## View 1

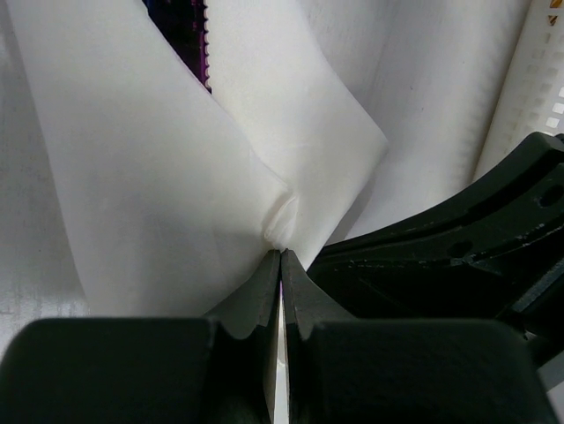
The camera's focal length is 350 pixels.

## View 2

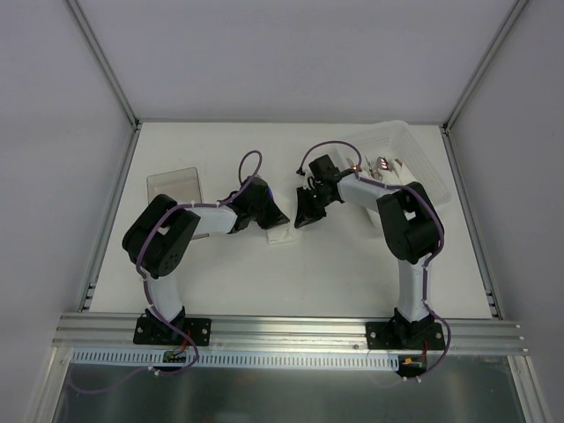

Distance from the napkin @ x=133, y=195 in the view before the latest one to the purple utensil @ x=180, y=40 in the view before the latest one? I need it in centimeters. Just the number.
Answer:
4.3
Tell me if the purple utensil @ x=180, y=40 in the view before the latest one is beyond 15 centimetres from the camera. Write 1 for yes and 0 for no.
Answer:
0
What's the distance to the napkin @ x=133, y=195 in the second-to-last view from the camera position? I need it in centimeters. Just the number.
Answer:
9.8
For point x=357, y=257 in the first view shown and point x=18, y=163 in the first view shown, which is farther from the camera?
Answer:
point x=357, y=257 in the first view shown
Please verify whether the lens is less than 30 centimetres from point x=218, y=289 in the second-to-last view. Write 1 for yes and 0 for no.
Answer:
1
